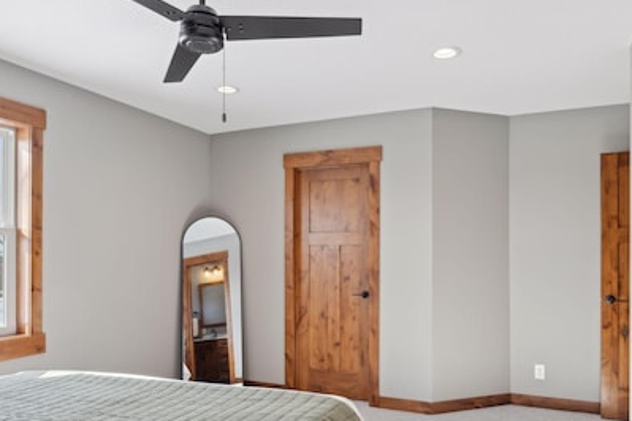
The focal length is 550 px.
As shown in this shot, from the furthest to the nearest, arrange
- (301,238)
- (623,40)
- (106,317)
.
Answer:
(301,238), (106,317), (623,40)

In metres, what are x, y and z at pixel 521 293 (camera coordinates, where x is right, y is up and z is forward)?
(1.67, -0.68, 4.39)

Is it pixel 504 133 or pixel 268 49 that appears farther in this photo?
pixel 504 133

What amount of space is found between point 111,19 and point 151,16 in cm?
20

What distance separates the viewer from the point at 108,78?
360cm

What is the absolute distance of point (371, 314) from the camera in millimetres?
4411

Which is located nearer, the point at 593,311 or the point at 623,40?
the point at 623,40

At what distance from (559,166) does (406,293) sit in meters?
1.56

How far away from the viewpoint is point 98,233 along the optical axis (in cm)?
386

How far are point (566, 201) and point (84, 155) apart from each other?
3587 mm

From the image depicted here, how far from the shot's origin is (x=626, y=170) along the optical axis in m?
3.97

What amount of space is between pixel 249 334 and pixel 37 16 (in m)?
3.12

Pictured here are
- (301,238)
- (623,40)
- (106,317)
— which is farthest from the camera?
(301,238)

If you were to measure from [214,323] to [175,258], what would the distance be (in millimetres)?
673

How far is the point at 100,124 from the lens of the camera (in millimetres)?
3954

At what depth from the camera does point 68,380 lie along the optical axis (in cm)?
228

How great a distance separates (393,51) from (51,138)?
2208 mm

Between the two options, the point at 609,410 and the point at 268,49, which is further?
the point at 609,410

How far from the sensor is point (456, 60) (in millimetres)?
3300

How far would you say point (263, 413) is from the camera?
1764mm

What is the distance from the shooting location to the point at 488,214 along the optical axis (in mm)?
4419

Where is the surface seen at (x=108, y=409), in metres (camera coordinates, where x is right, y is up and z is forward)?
(-0.71, -0.68, 1.83)

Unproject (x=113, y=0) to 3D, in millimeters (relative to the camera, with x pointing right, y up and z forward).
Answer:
(-908, 934, 2544)
